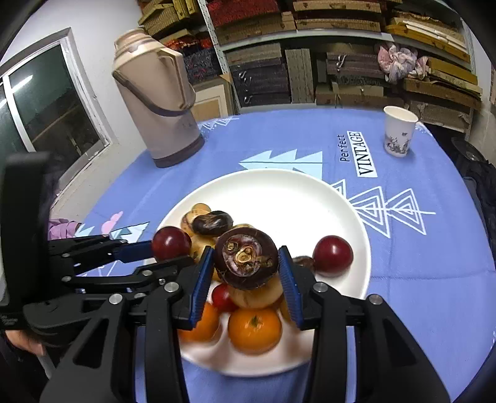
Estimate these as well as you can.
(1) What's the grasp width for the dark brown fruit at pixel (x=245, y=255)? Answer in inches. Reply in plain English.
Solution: Measured across, the dark brown fruit at pixel (x=245, y=255) comes to 1.5 in.
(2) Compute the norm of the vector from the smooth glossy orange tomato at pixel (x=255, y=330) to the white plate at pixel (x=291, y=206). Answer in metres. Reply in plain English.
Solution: In the real scene, the smooth glossy orange tomato at pixel (x=255, y=330) and the white plate at pixel (x=291, y=206) are separated by 0.167 m, point to point.
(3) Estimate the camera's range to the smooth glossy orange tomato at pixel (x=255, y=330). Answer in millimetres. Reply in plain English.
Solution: The depth of the smooth glossy orange tomato at pixel (x=255, y=330) is 123 mm.
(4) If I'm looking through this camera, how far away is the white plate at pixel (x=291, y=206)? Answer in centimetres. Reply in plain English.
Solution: In camera coordinates, the white plate at pixel (x=291, y=206) has a depth of 24.9 cm.
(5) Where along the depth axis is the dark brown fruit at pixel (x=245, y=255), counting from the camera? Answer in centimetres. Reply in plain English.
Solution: Measured from the camera, the dark brown fruit at pixel (x=245, y=255) is 10.9 cm away.
